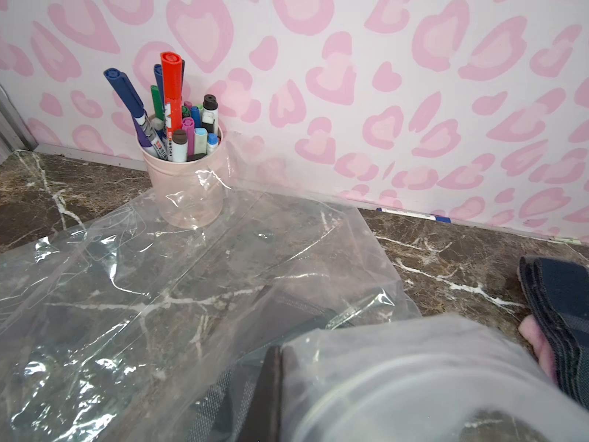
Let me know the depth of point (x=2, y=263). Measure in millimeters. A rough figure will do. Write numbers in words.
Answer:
two hundred sixty-four millimetres
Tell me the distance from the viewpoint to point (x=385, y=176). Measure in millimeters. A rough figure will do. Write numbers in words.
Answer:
four hundred thirty-seven millimetres
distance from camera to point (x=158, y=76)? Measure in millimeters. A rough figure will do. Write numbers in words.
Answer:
two hundred thirteen millimetres
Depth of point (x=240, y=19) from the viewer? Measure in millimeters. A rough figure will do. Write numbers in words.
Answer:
two hundred seventy-four millimetres
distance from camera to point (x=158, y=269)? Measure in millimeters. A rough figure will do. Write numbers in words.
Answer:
three hundred one millimetres
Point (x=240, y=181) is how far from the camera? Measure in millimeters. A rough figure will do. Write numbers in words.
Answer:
four hundred fifteen millimetres
